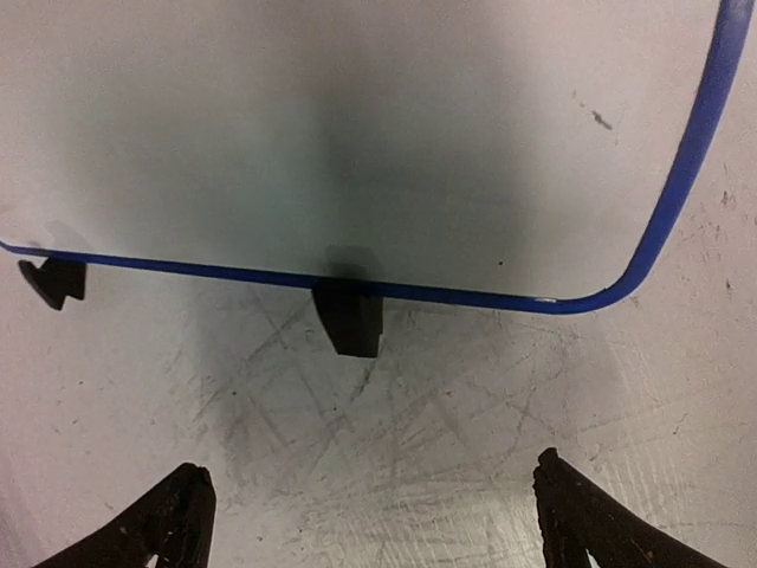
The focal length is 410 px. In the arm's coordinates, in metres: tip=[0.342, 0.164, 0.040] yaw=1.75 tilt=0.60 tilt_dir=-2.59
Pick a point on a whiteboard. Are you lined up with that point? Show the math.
Whiteboard: pixel (474, 147)
Where the gripper would land if lowered vertically: (406, 443)
Gap right in the picture: about 0.026 m
Gap up in the picture: about 0.074 m
Picture right, in the arm's axes = (cos(yaw), sin(yaw)) = (cos(1.75), sin(1.75)) = (-0.178, 0.984)
Picture up, in the arm's axes = (-sin(yaw), cos(yaw)) = (-0.984, -0.178)
Move = gap right * picture right + gap up * picture up = 0.026 * (-0.178, 0.984) + 0.074 * (-0.984, -0.178) = (-0.077, 0.012) m
Goal = tip + move = (0.342, 0.164) + (-0.077, 0.012) = (0.265, 0.176) m
Distance to move = sqrt((-0.077)^2 + 0.012^2) = 0.078 m
Lined up (within 0.02 m)? 0.078 >= 0.02, so no
